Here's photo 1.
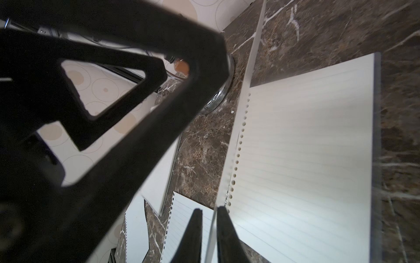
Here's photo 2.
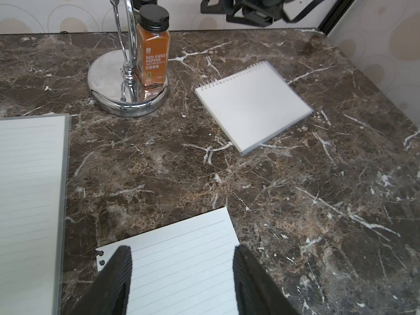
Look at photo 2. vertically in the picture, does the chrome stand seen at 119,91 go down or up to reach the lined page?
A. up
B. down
B
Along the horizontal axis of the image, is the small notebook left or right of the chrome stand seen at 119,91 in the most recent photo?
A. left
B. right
B
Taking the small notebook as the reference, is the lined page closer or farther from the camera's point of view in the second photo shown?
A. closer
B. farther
A
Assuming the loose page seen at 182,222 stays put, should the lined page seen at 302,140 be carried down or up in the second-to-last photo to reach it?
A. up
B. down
B
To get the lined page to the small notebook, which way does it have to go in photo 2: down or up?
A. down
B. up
B
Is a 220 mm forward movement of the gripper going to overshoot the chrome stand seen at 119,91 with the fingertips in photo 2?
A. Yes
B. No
B
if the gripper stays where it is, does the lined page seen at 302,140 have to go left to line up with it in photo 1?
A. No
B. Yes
B
